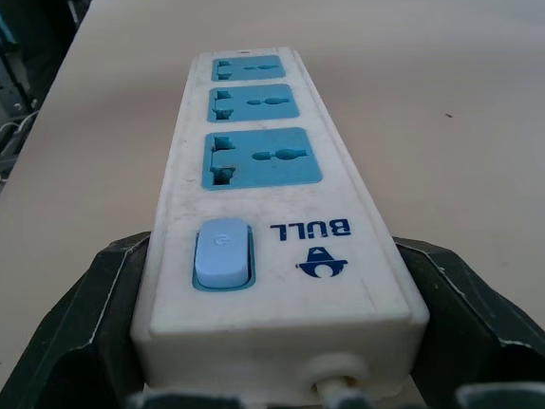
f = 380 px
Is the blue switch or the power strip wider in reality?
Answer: The power strip.
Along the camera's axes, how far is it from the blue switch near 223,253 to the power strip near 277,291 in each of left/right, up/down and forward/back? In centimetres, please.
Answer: 1.0 cm right, 0.7 cm down, 0.3 cm back.
